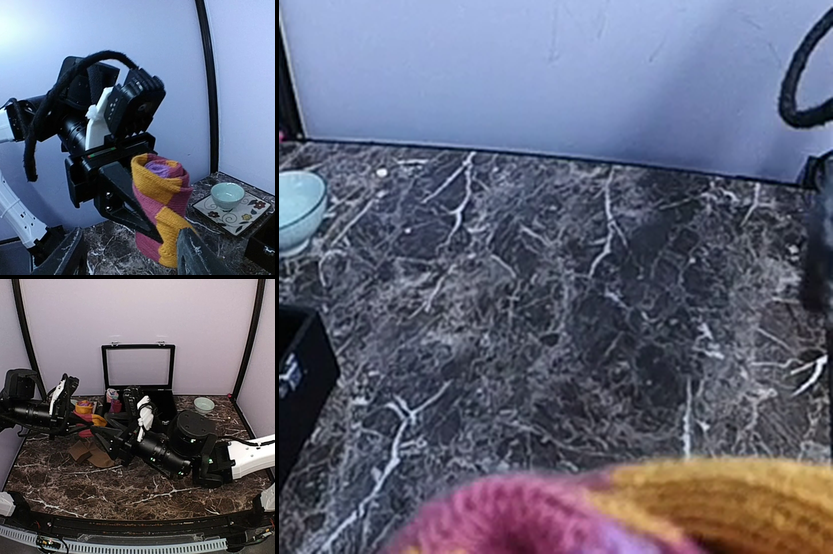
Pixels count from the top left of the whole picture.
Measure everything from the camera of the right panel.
depth to the point at (565, 204) (cm)	73.7
Euclidean the point at (565, 204)–the point at (720, 212) (cm)	16.7
range to the point at (720, 212) (cm)	71.9
estimated 3D distance, the point at (407, 238) to the point at (401, 34) (cm)	31.5
depth at the point at (831, 251) (cm)	8.4
the point at (407, 238) camera range (cm)	70.4
depth to the point at (686, 200) (cm)	73.7
